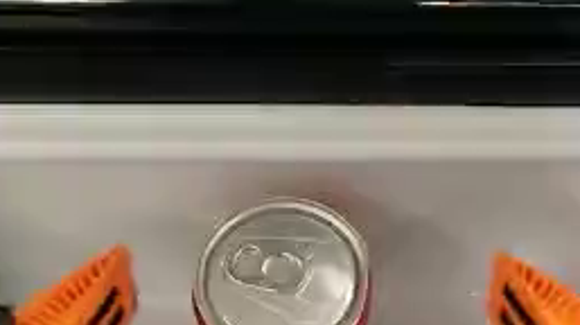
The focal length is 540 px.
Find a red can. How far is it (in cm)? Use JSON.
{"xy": [283, 280], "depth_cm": 16.3}
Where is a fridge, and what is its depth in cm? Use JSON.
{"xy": [12, 118], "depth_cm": 14.5}
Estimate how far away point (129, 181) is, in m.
0.179
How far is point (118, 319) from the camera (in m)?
0.175
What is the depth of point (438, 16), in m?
0.132
